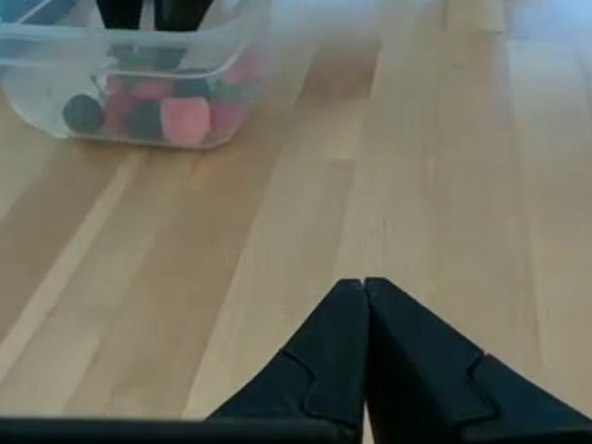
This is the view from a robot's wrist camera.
Checking pixel (583, 356) against pixel (534, 15), the farther from the camera turns out to be pixel (534, 15).
Pixel (39, 142) is at a depth of 39 cm.
Pixel (444, 388) sits 7 cm from the camera.
Pixel (39, 142) and pixel (583, 356) sit about 34 cm from each other.
